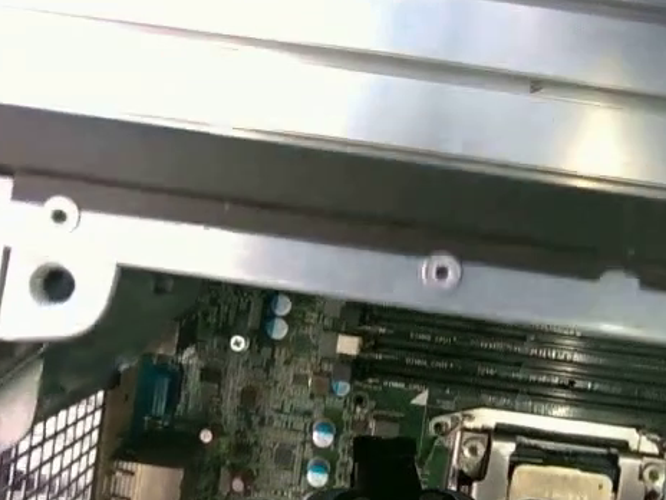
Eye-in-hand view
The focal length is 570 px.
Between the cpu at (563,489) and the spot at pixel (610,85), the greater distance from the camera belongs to the spot at pixel (610,85).
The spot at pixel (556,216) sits 2.8 in from the camera.
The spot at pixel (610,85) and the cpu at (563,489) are 6.7 in apart.
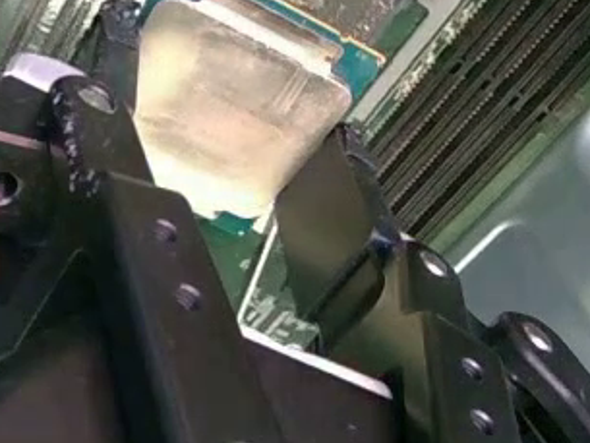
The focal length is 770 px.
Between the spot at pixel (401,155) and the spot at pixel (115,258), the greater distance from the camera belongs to the spot at pixel (401,155).
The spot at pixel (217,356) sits 2.9 in from the camera.
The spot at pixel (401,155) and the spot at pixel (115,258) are 6.3 in apart.
